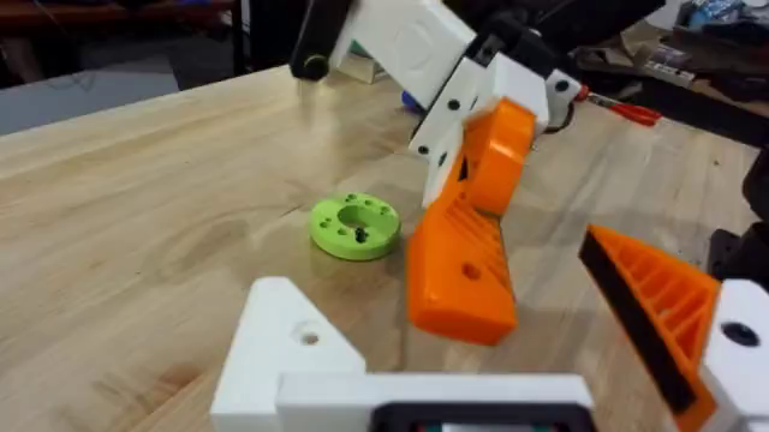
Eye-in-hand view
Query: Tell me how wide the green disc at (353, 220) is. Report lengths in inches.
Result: I'd estimate 3.3 in.
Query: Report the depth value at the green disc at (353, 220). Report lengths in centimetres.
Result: The depth is 45.0 cm.
